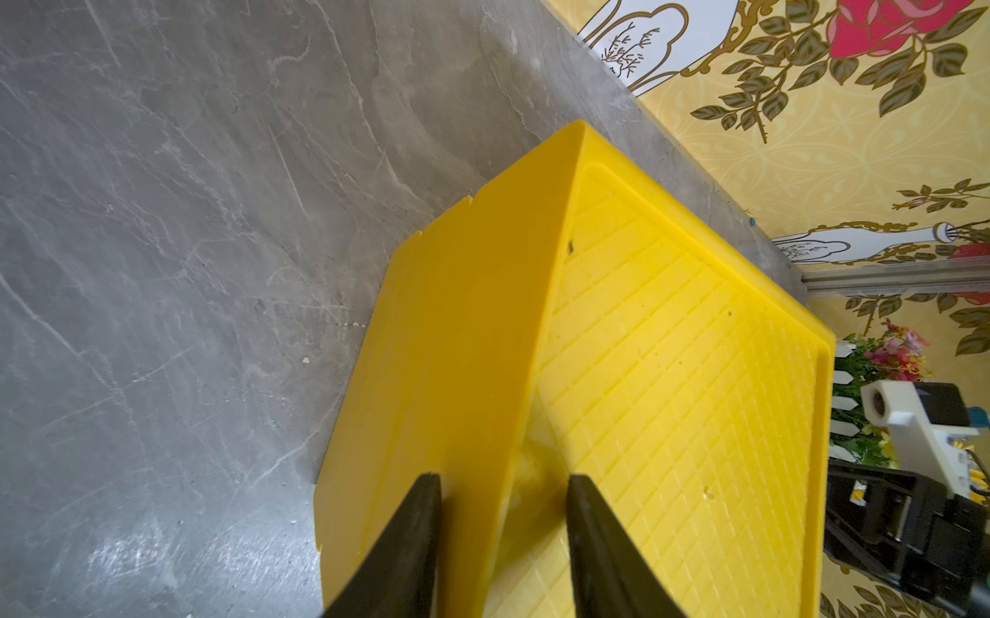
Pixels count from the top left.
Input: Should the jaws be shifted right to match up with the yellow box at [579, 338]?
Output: Yes
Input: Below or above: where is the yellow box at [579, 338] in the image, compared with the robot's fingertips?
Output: Above
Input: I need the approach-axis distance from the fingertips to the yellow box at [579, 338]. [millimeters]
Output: 21 millimeters
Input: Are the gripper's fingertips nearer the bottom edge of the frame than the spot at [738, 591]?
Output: No
